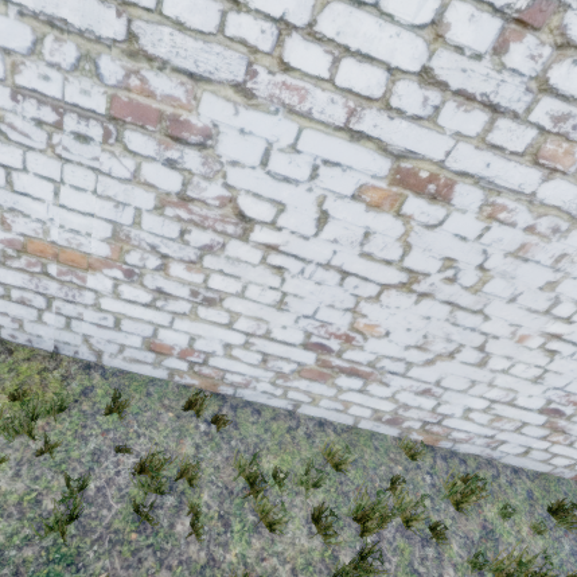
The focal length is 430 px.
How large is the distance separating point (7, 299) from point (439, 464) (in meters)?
5.70

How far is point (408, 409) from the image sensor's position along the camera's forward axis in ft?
18.5

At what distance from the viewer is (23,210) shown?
3.70 m

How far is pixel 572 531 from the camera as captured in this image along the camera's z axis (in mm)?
6116

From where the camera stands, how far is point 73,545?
12.9 ft

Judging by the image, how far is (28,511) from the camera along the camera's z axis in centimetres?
397

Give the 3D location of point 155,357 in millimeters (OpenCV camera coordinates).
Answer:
(-1573, 788, 5067)

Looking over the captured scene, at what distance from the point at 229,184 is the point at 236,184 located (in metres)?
0.06

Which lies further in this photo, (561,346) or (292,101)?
(561,346)

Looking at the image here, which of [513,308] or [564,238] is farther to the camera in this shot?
[513,308]

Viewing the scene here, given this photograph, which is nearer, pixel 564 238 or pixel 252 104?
pixel 252 104

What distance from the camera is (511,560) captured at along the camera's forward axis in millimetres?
5450

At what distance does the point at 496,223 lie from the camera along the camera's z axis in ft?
12.2

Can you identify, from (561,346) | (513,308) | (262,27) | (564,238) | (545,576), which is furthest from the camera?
(545,576)

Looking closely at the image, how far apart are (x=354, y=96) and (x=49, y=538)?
451cm

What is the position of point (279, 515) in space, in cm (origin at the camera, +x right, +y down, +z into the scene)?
(-11, 241, 480)

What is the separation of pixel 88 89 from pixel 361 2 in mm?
1985

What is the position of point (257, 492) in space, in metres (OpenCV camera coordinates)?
(-0.34, 2.15, 4.73)

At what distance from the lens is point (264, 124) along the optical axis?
3.15 m

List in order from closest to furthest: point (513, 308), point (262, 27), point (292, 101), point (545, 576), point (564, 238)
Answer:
point (262, 27) < point (292, 101) < point (564, 238) < point (513, 308) < point (545, 576)

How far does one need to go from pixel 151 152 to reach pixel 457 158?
240cm

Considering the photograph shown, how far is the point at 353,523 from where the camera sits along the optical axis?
5.05 meters

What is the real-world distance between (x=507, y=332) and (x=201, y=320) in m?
3.23
